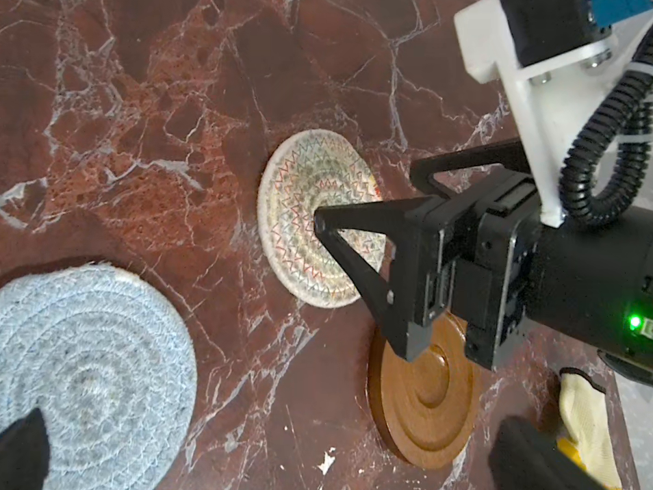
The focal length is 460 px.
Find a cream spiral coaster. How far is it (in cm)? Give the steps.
Location: (319, 172)
Endpoints: (296, 295), (333, 132)
Apparent span = √((333 - 296)² + (295 - 132)²) = 167 px
True span ≈ 10.4 cm
Depth = focal length · true span / apparent span = 460 · 10.4 / 167 = 28.6 cm
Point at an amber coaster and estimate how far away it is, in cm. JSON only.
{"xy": [424, 395], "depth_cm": 32.4}
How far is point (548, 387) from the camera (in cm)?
42.6
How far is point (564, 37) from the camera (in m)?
0.167
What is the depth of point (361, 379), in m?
0.301
